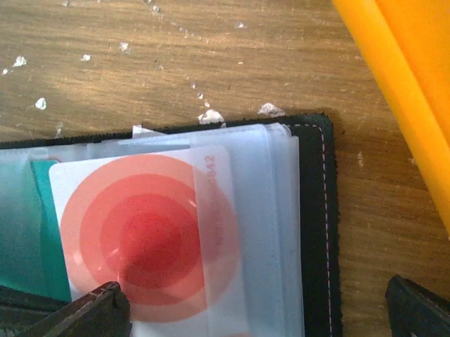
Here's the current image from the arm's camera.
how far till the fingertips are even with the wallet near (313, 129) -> 22 millimetres
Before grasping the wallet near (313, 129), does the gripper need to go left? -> no
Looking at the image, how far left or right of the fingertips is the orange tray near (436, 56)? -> 34 millimetres to the right
